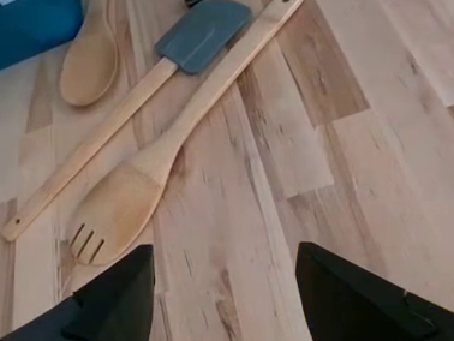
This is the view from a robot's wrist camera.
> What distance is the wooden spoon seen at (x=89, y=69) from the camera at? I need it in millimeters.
394
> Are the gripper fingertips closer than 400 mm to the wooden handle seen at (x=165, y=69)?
Yes.
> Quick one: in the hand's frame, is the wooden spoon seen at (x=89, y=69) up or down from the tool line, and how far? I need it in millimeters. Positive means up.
32
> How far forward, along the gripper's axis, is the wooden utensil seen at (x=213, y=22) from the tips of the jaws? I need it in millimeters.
301
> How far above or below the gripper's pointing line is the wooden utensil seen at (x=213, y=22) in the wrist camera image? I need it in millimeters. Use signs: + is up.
75
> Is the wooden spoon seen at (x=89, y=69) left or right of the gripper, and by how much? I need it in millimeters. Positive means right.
-119
